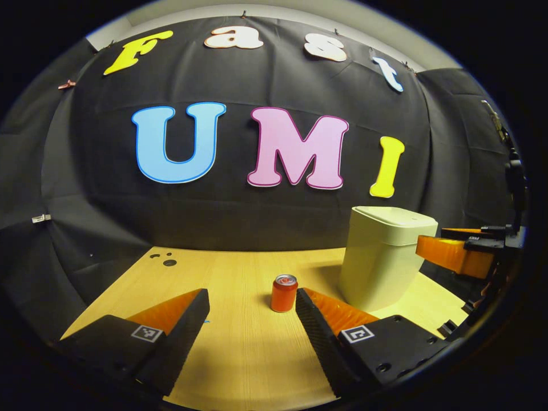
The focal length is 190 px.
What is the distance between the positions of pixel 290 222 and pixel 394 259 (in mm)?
427

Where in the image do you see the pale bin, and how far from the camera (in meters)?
(380, 260), 0.328 meters

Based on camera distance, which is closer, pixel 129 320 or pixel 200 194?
pixel 129 320

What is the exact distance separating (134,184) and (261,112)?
1.749 ft

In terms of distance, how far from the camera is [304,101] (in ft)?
1.79

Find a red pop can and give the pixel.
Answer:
(283,293)

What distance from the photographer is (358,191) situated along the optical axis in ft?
2.17

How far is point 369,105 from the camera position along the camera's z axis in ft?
1.81

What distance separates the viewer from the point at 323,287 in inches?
20.42

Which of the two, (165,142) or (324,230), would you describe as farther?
(324,230)

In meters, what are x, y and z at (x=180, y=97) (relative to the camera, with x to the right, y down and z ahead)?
(-0.304, -0.431, 0.463)

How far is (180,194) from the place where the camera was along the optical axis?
574mm

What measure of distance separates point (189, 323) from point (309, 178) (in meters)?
0.60

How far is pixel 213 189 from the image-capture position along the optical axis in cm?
59.3

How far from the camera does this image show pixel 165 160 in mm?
512

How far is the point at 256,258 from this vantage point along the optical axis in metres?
0.69

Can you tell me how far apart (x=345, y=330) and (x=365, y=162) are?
27.23 inches

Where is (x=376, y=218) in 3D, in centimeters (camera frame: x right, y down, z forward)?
(22.1, 3.0, 34.7)

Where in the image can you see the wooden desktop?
(238, 354)
